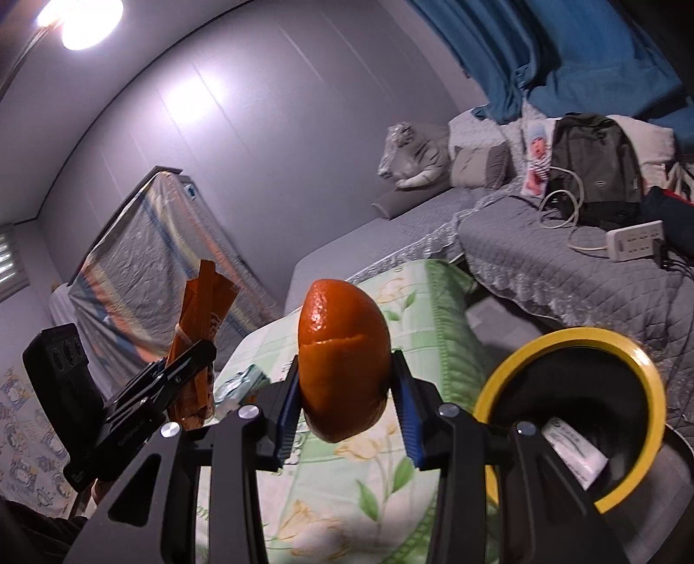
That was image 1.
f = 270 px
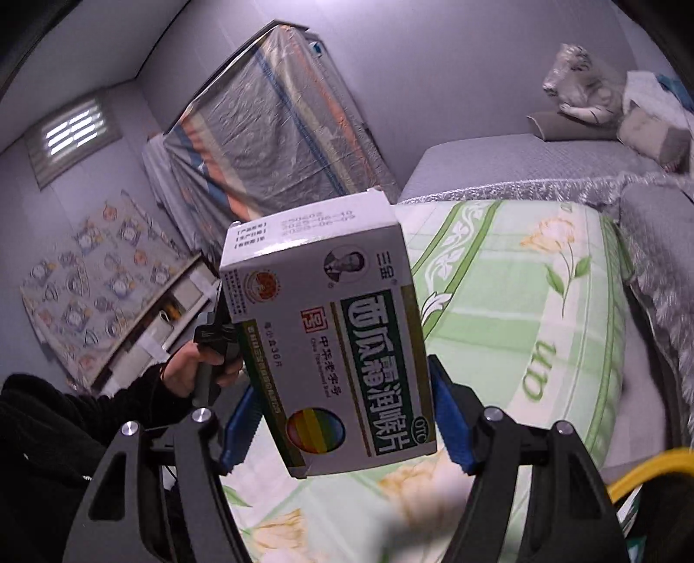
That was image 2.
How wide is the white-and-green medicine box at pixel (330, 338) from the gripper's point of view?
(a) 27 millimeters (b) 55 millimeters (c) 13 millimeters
(b) 55 millimeters

